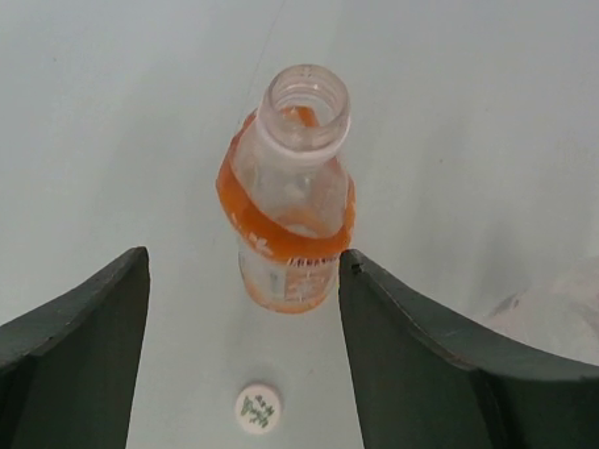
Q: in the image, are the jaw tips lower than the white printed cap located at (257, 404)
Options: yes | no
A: no
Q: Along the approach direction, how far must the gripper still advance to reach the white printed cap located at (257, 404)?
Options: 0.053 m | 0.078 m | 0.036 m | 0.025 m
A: 0.025 m
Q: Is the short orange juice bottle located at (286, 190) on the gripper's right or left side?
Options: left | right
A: right
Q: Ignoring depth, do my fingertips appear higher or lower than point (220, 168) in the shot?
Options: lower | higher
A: lower
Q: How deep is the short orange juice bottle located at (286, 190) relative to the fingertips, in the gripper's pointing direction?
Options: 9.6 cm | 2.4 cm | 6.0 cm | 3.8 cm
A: 3.8 cm
